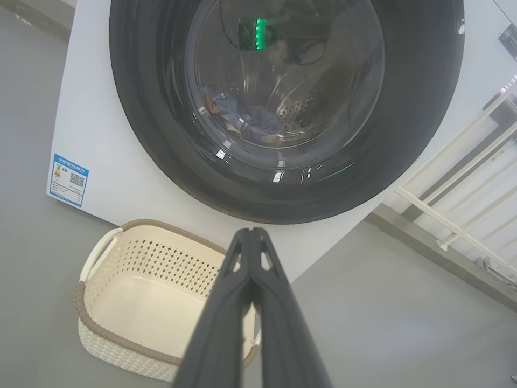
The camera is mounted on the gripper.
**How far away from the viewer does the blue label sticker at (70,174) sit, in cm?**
50.1

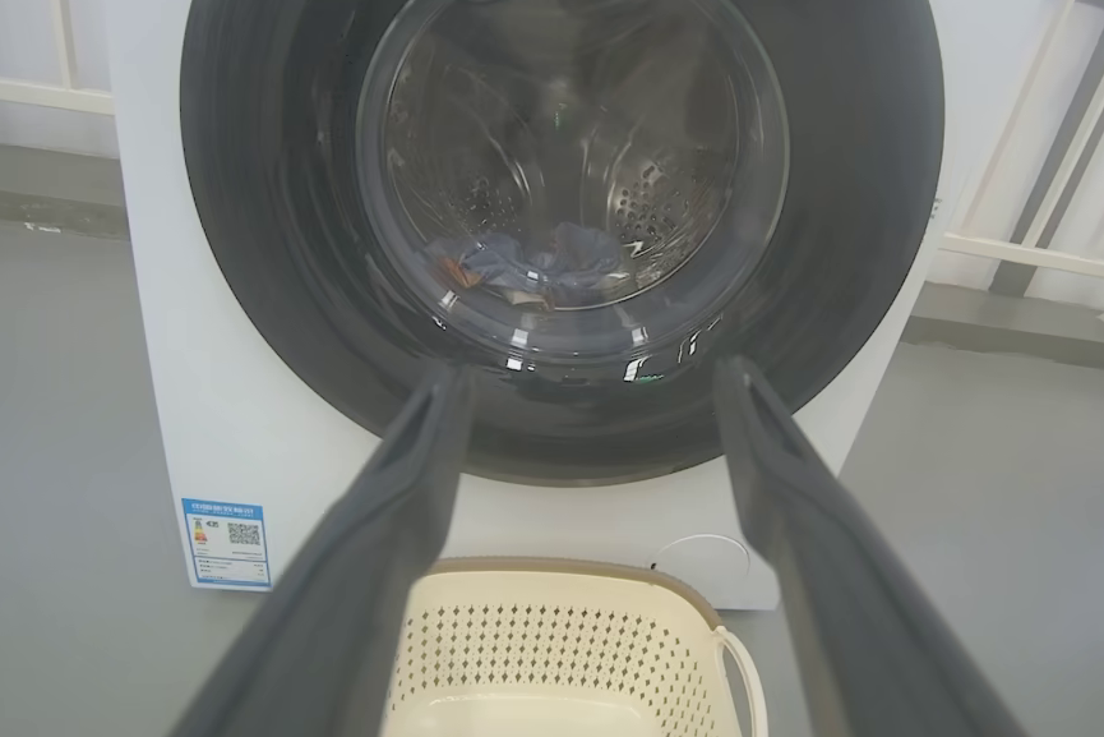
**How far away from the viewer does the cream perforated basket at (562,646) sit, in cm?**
56.1

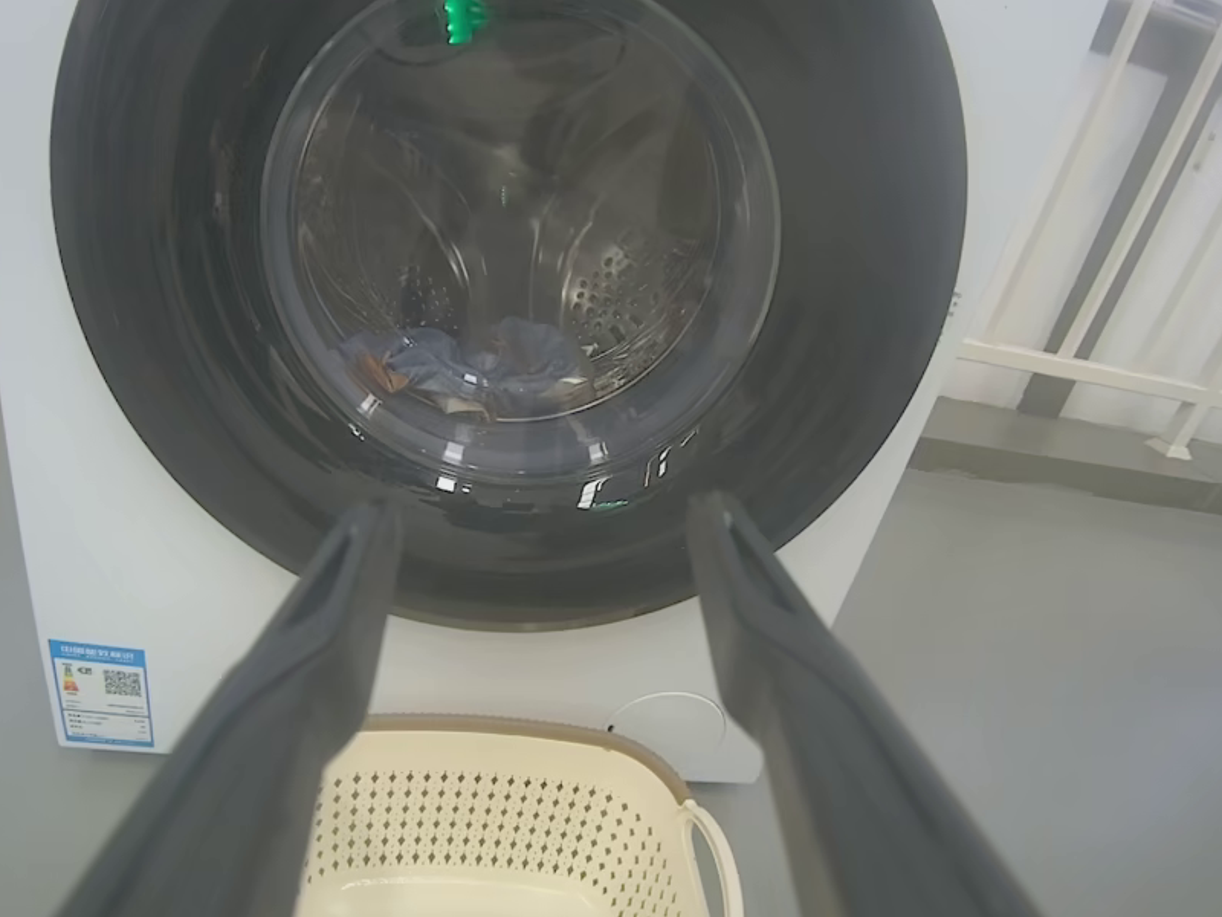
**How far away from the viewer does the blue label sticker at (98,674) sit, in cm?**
53.6

